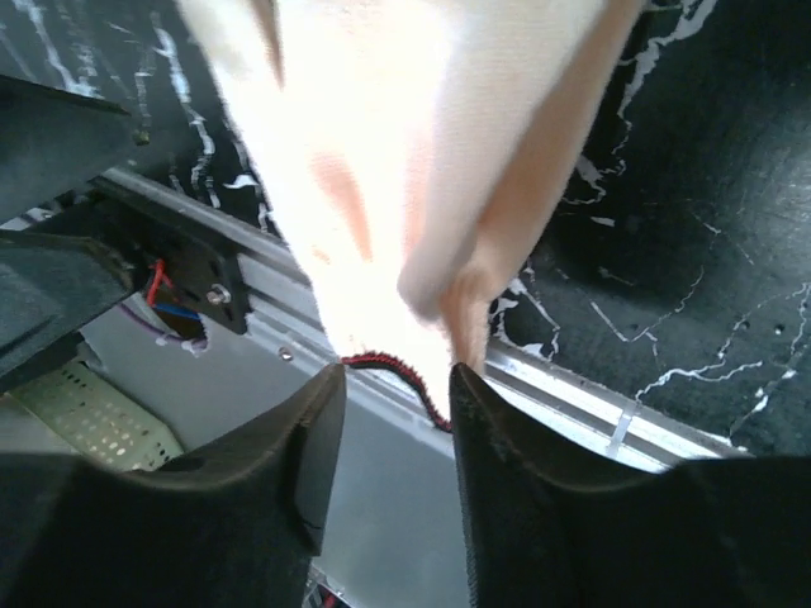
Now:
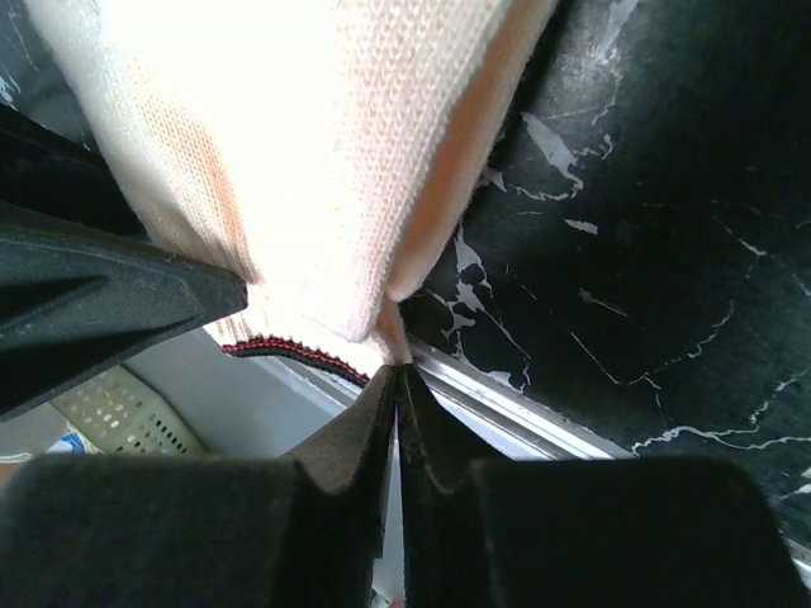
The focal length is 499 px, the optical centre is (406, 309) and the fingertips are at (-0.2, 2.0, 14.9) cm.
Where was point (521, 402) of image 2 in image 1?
[548, 370]
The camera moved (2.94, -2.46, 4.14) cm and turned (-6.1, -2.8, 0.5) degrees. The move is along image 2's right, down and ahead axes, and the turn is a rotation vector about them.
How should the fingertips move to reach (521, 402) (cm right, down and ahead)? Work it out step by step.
In image 1: (548, 370)
Lens distortion: small
Without the rotation = (548, 370) rotated by (6.1, 2.8, -0.5) degrees = (574, 316)
Shift in y = 316 - 402 = -86 px
Pixels from centre = 316 - 309 = 7 px
Depth = (focal length * move down - pixels from centre * move ahead) / shift = (499 * (-2.46) - 7 * 4.14) / (-86) = (-1227.54 - 28.98) / (-86) = -1256.52 / (-86) = 14.6 cm
Right of the camera = (x - centre x) * depth / focal length = (521 - 406) * 14.6 / 499 = 3.4 cm
Down from the camera = (y - centre y) * depth / focal length = (402 - 309) * 14.6 / 499 = 2.7 cm
Offset = (right, down, depth) - fingertips = (3.4, 2.7, 14.6) - (-0.2, 2.0, 14.9) = (3.6, 0.7, -0.3) cm
Between the fingers? maybe
